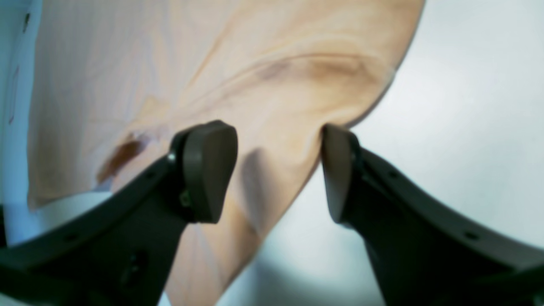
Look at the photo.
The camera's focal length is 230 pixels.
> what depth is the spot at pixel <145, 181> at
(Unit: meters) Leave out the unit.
0.074
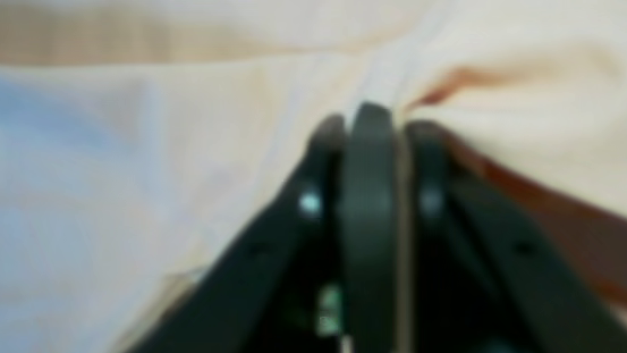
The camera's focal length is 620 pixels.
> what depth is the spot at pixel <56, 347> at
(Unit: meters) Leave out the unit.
0.270
